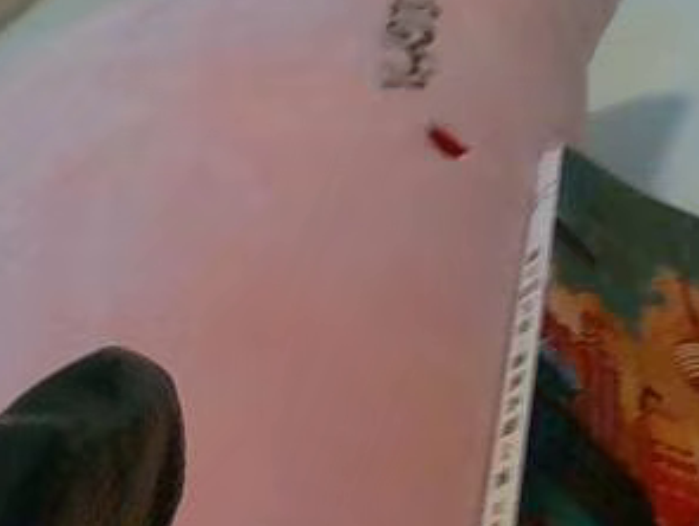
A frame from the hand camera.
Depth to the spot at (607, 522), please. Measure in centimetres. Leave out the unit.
17.0
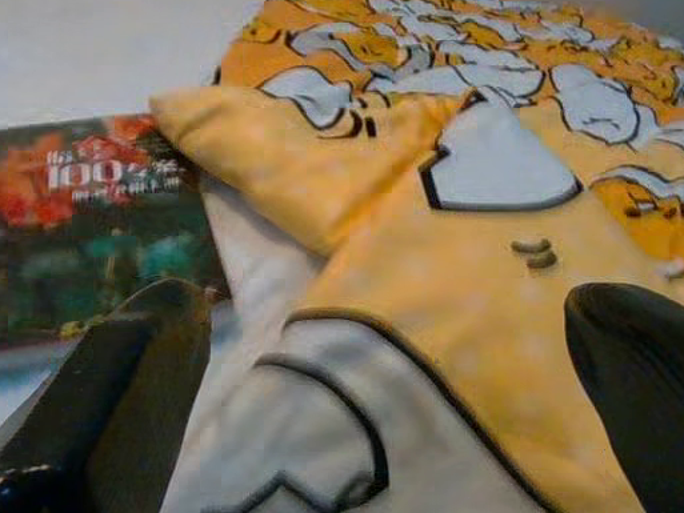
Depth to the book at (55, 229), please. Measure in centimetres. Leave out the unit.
29.7
